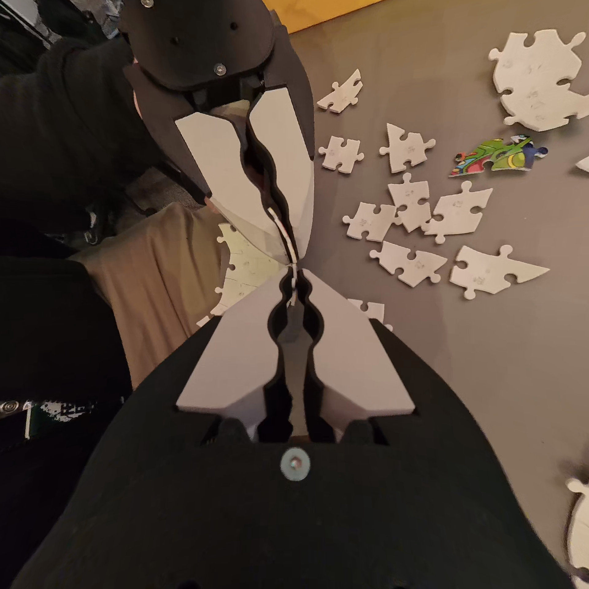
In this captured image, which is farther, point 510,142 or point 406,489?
point 510,142

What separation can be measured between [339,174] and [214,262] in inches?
6.81

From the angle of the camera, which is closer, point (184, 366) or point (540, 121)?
point (184, 366)

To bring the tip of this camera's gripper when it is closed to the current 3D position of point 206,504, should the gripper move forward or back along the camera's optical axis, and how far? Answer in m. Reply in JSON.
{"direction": "back", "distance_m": 0.108}

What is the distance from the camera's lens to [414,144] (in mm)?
176

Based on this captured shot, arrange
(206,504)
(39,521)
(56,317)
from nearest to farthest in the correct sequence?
(206,504), (39,521), (56,317)

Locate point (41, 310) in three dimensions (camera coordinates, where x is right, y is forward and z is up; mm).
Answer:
(-229, 224, -14)

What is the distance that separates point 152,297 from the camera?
295 mm

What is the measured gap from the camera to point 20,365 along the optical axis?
0.190 meters

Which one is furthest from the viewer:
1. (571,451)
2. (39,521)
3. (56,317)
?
(56,317)

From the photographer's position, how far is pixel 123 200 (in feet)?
5.186

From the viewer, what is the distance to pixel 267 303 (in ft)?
0.334

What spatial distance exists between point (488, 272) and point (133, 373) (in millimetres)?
321

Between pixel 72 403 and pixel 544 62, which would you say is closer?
pixel 544 62

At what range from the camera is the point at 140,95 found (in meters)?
0.123

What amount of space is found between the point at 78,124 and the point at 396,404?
274mm

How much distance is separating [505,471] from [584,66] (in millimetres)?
231

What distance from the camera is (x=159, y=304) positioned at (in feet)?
0.961

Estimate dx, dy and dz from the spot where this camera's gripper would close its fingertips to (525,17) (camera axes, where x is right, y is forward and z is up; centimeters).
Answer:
(15.1, 1.0, 16.8)

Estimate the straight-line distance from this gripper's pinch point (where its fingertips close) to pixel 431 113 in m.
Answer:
0.153

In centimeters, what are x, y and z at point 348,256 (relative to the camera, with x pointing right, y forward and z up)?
(4.0, 18.4, 2.8)

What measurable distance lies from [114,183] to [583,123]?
0.348m

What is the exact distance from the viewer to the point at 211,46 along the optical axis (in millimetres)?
125

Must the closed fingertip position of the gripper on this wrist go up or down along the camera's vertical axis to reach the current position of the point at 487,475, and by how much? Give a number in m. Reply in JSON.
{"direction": "down", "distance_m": 0.053}

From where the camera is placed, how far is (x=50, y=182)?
8.55 inches

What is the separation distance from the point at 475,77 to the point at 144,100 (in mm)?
211

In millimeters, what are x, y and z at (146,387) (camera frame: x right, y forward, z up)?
(-41, 68, -26)
